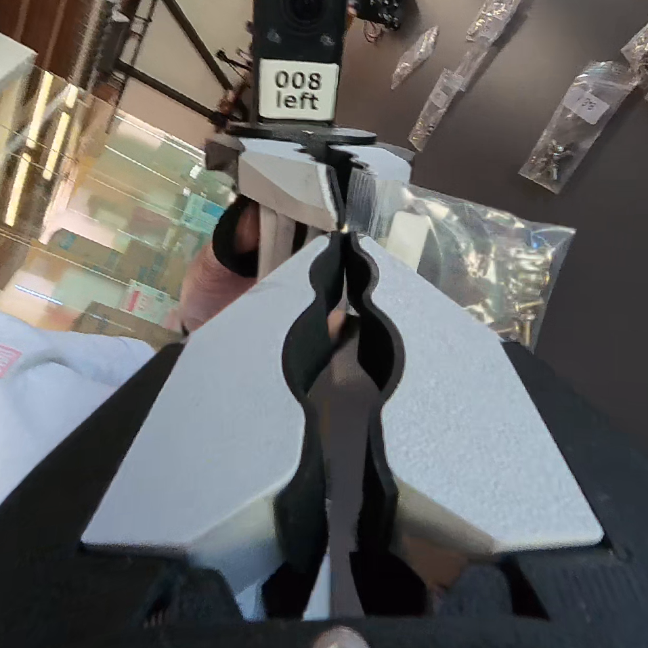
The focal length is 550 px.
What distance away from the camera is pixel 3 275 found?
13.746 ft

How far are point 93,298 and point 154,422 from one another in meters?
3.158

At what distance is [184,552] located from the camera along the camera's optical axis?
6.7 cm

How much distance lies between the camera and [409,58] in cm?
50.7

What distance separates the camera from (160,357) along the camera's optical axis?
0.094m

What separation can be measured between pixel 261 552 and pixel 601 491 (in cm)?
4.4

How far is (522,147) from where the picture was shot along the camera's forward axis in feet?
0.913

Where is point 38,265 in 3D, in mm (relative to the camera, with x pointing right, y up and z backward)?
(-1504, 329, -2947)

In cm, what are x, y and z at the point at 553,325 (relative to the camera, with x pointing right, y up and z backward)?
(9.1, 0.0, -21.2)

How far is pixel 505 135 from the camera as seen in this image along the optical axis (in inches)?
11.71

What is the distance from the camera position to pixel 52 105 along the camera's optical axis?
148.33 inches

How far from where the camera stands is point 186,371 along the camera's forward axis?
3.60 inches

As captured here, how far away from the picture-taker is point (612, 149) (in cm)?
21.7

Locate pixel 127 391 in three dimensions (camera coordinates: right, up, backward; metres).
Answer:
(-0.031, -0.010, -0.088)
